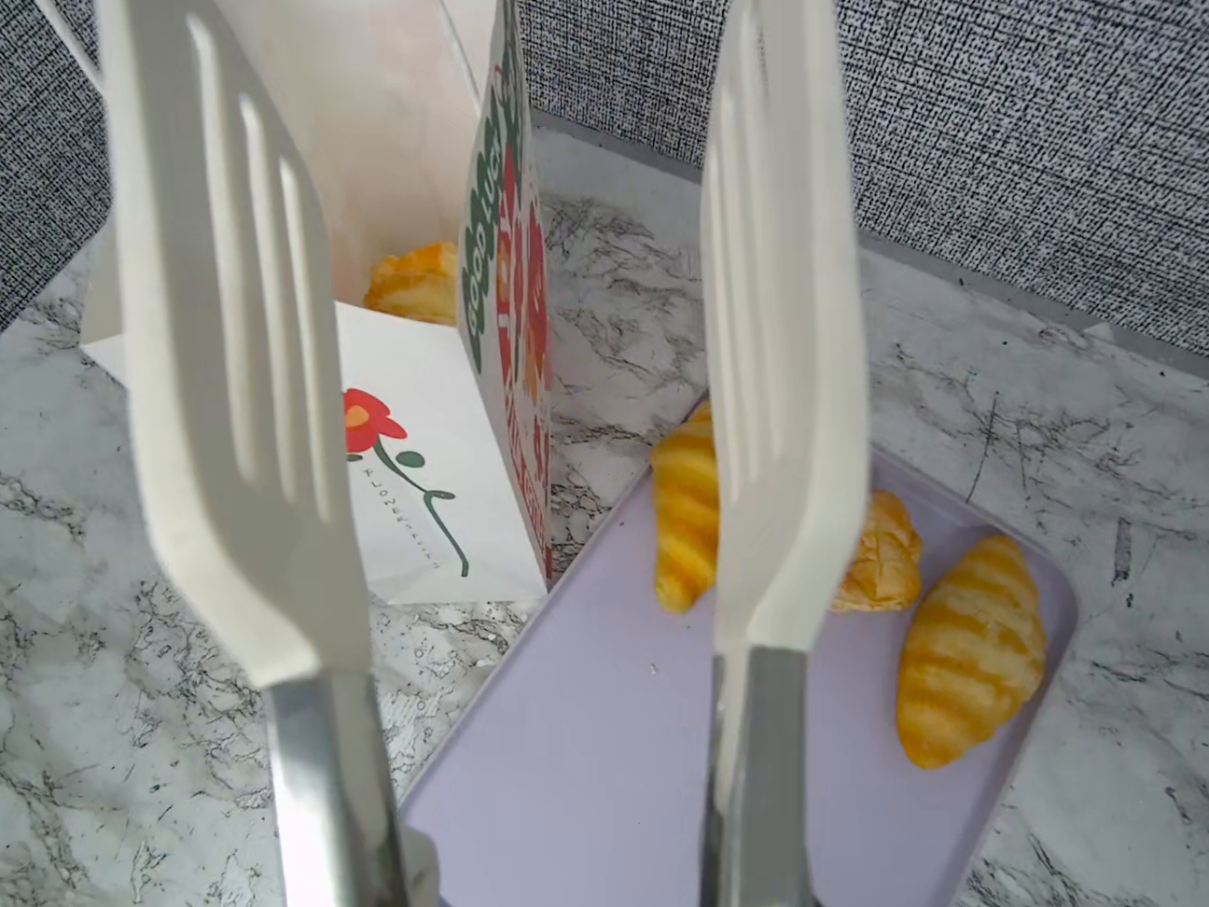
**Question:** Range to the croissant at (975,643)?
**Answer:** About 34.3 cm.

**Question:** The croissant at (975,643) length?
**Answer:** Estimated 10.9 cm.

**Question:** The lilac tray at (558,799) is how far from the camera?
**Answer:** Estimated at 36.9 cm.

